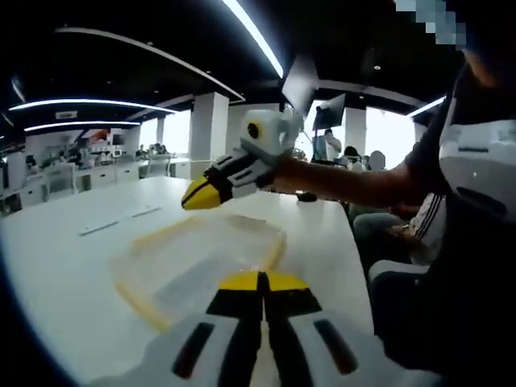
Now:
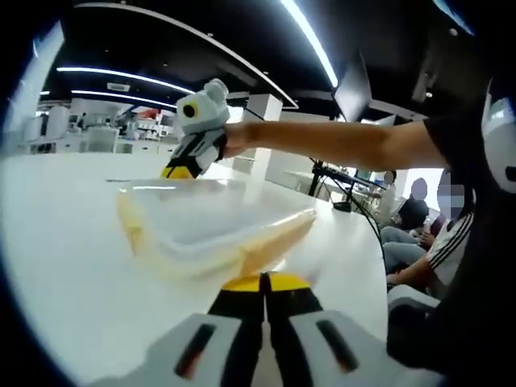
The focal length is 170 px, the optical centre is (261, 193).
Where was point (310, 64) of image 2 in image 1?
[255, 58]
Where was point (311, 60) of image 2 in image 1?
[256, 54]
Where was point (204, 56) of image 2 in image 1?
[147, 67]
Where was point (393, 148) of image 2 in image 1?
moved
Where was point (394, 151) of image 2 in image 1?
moved
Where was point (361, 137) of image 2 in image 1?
moved
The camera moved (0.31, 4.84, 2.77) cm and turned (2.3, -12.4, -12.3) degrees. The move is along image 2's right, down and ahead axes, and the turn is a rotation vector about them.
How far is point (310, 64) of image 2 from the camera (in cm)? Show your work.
In image 1: (255, 58)
Lens distortion: too large to triangulate
Depth ≈ 256.6 cm
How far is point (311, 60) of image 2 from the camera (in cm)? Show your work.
In image 1: (256, 54)
Lens distortion: too large to triangulate
Depth ≈ 242.0 cm
